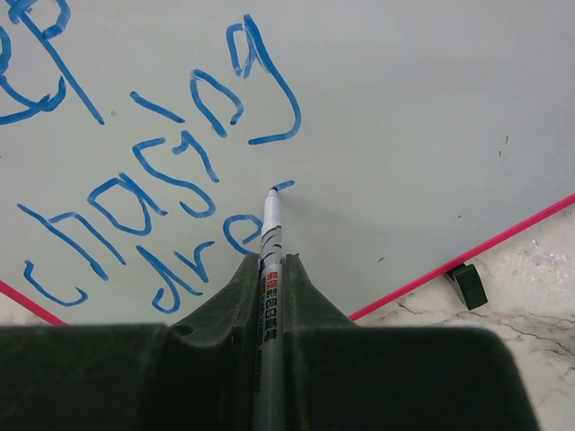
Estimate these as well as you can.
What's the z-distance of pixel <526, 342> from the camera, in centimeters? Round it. Around 22 cm.
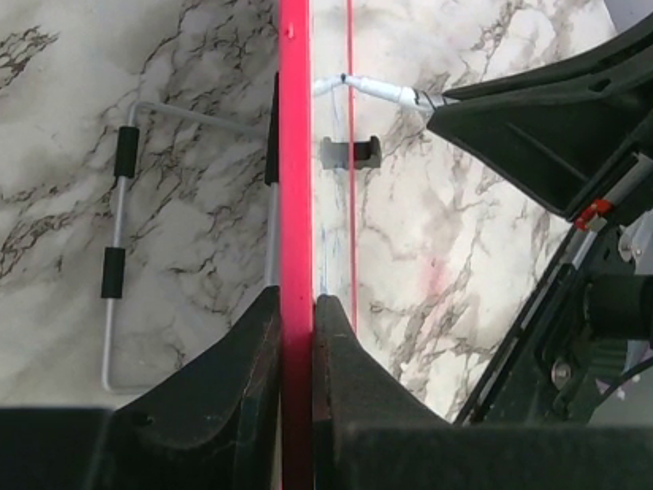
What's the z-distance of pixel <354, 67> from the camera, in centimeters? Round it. Around 44 cm.
